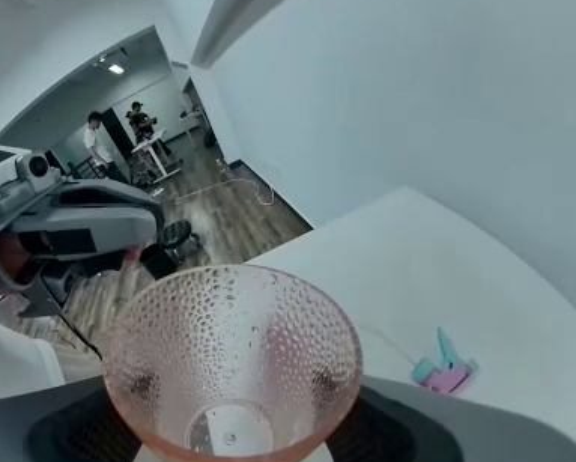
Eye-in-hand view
**Question:** depth from camera for the point at (436, 324)
**Answer:** Approx. 0.31 metres.

**Question:** From the camera, how far is the point at (232, 224)?
**Answer:** Approx. 2.09 metres.

**Question:** Who's farther from the camera here, the point at (263, 140) or the cup at (232, 376)?
**Answer:** The point at (263, 140).

